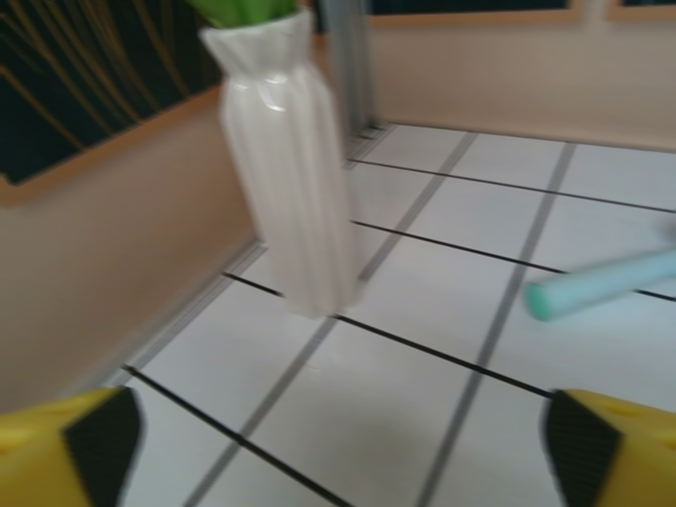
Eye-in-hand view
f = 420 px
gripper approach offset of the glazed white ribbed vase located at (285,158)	5.5 inches
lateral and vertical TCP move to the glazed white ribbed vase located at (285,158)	left: 1.1 inches; up: 0.9 inches
